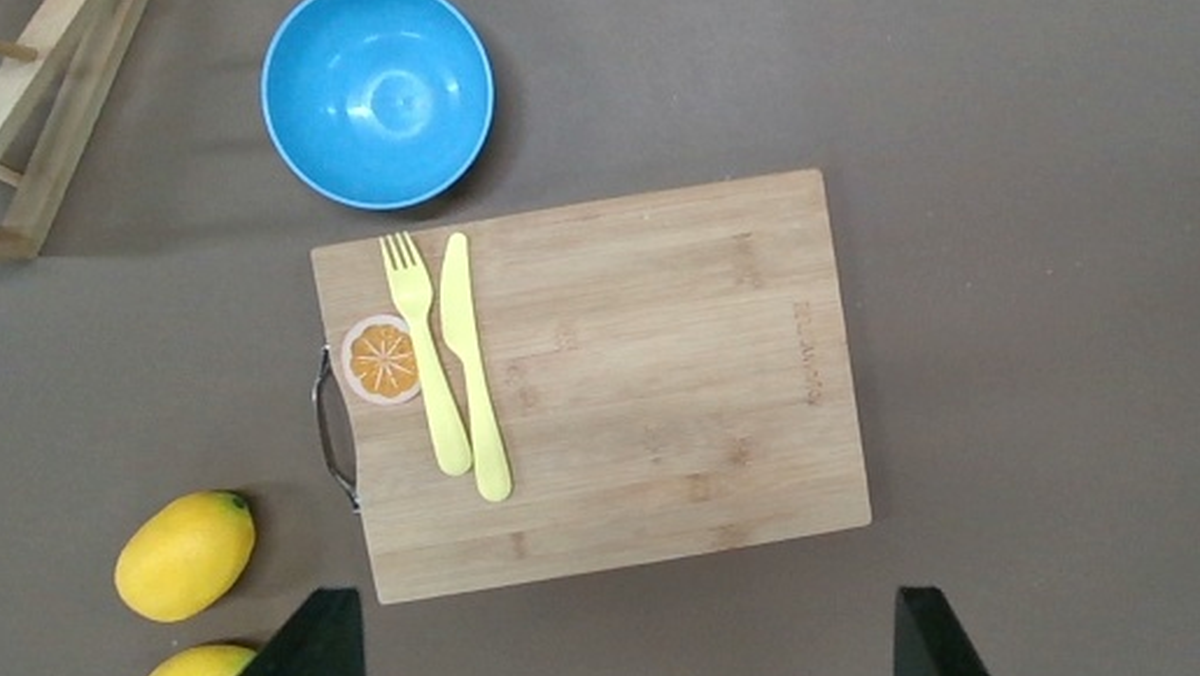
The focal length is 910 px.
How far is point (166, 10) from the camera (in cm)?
57.2
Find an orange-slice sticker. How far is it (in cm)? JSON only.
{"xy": [380, 360], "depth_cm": 57.3}
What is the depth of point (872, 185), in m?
0.593
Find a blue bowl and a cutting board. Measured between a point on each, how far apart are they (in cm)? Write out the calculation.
Blue bowl: pixel (378, 92), depth ~ 56.6 cm
Cutting board: pixel (595, 381), depth ~ 58.3 cm
Offset across the image ~ 22.7 cm
Depth offset = 58.3 - 56.6 = 1.7 cm
Straight-line distance = sqrt(offset across the image**2 + depth offset**2) = sqrt(22.7**2 + 1.7**2) = 22.8 cm
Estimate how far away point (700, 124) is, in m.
0.587
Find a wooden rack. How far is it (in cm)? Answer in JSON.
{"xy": [29, 82], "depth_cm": 50.3}
